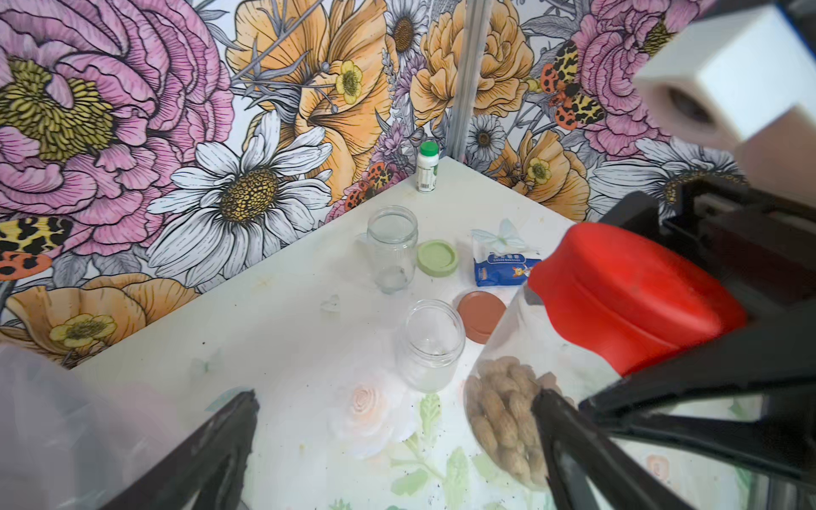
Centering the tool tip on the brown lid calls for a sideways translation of 13.4 cm to the right.
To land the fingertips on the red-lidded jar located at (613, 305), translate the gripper 7.7 cm to the right, 2.4 cm up and 2.1 cm forward.
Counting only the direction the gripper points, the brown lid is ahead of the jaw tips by 31.9 cm.
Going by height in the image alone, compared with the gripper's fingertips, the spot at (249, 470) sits lower.
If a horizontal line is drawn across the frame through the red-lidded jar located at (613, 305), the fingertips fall below it.
